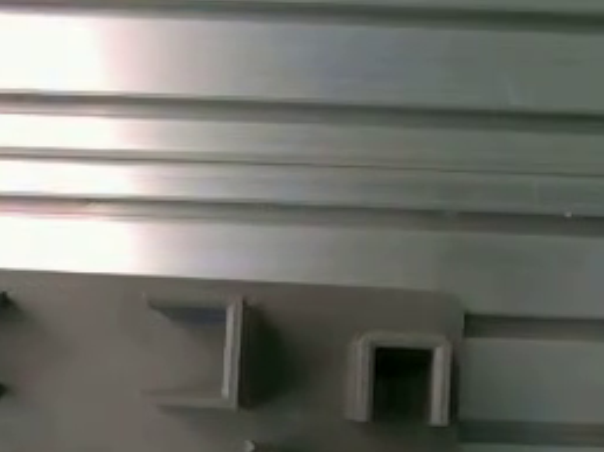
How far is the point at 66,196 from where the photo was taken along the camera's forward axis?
0.361 meters

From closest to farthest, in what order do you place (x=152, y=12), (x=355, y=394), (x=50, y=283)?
(x=355, y=394)
(x=50, y=283)
(x=152, y=12)

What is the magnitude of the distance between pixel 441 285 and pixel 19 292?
159mm

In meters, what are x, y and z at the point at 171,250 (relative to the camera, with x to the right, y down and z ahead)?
(-0.049, 0.010, 0.355)

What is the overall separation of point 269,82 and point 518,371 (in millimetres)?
146

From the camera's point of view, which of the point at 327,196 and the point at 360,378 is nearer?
the point at 360,378

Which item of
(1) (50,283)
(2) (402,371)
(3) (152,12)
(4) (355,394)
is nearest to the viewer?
(4) (355,394)

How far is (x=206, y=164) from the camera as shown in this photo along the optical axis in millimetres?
362

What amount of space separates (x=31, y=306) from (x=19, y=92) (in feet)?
0.279

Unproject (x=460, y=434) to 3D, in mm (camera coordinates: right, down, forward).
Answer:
(60, 78, 340)

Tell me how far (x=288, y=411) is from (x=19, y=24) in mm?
184

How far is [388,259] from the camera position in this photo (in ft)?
1.155

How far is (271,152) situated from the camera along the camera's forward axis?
1.187 ft

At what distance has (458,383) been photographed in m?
0.340

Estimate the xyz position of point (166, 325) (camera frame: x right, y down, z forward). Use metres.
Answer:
(-0.050, 0.037, 0.343)

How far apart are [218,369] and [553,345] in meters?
0.127

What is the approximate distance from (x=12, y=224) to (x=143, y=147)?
5.8 centimetres

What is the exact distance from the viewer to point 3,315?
346 millimetres

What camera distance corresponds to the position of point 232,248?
1.162 ft

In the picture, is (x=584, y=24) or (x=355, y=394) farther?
(x=584, y=24)

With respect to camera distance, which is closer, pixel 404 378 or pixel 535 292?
pixel 404 378

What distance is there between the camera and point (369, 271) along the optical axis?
0.351 metres

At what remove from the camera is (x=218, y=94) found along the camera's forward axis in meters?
0.366
